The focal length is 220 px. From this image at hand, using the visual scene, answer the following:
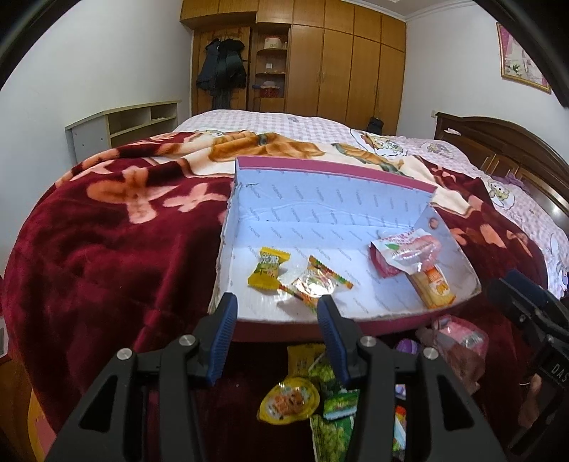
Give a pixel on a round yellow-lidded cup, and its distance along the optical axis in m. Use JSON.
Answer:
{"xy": [288, 403], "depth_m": 0.133}

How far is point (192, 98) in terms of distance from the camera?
2.652 m

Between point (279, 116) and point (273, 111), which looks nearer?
point (279, 116)

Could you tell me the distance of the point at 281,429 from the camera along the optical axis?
0.122 meters

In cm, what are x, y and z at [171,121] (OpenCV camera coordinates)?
(-99.7, -117.3, 169.8)

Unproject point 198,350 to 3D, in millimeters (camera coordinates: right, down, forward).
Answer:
(-29, 41, 72)

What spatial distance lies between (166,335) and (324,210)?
0.769ft

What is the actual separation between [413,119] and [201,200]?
9.672ft

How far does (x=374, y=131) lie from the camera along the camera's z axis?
94.44 inches

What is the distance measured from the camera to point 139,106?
1068 millimetres

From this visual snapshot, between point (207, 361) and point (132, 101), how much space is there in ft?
7.448

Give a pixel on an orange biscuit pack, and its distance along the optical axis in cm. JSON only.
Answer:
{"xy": [432, 288], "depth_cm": 19.3}

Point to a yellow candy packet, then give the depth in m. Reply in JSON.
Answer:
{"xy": [269, 272], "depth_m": 0.203}

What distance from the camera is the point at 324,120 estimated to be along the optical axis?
0.942 metres

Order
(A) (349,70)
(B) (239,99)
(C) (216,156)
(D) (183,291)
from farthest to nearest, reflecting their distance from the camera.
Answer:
(B) (239,99), (A) (349,70), (C) (216,156), (D) (183,291)

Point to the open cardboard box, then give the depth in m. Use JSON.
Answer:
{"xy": [331, 199], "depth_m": 0.266}

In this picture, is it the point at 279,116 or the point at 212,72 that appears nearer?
the point at 279,116

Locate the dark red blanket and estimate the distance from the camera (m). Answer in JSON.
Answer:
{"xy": [117, 227], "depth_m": 0.237}

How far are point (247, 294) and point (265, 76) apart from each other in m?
3.283

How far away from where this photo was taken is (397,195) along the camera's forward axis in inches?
10.08

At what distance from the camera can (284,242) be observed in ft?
0.842

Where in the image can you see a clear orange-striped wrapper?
(315, 283)

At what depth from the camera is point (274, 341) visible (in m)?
0.165
